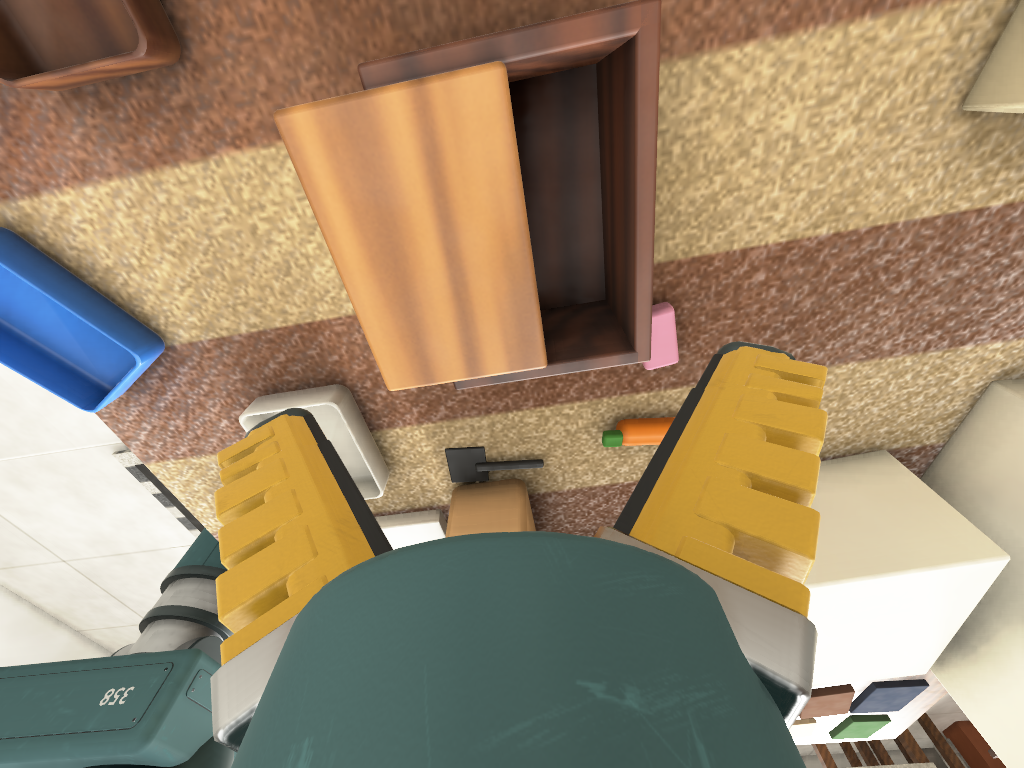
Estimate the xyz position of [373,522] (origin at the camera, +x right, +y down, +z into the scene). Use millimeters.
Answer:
(-27, 27, 75)

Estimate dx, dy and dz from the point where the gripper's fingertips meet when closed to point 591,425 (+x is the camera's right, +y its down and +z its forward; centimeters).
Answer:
(7.6, 3.0, 25.5)

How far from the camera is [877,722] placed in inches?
64.45

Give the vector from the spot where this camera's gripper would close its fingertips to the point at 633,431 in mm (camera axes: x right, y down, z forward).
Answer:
(110, 33, 234)

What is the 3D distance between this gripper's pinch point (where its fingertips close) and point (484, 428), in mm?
259

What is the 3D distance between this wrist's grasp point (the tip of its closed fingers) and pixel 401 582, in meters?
0.08

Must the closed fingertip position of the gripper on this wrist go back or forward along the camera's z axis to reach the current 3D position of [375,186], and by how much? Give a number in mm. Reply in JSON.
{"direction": "forward", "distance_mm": 55}

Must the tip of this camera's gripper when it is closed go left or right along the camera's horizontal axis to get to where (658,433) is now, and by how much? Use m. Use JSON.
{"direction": "right", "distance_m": 0.133}

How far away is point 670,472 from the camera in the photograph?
7.1 centimetres

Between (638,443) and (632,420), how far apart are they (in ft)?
0.07

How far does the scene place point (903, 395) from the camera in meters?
0.36

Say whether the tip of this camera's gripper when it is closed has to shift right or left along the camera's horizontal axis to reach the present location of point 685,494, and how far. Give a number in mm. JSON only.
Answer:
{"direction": "right", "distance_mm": 29}

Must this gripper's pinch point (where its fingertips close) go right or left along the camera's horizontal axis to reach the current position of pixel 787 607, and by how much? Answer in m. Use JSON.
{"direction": "right", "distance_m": 0.034}

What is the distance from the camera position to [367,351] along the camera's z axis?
1.070ft

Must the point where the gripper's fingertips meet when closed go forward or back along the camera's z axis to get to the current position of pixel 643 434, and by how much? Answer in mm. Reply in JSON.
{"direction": "forward", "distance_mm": 234}

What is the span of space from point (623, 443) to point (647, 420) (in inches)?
1.20

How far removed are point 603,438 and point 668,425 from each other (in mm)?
60

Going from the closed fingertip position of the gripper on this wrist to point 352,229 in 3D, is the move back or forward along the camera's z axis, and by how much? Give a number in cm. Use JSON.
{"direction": "forward", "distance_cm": 6.5}

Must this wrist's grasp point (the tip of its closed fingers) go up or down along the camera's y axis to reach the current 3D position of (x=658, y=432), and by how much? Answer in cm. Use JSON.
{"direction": "down", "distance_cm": 3.4}

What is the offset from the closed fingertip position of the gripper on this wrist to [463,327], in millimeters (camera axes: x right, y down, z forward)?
(-26, -41, 93)
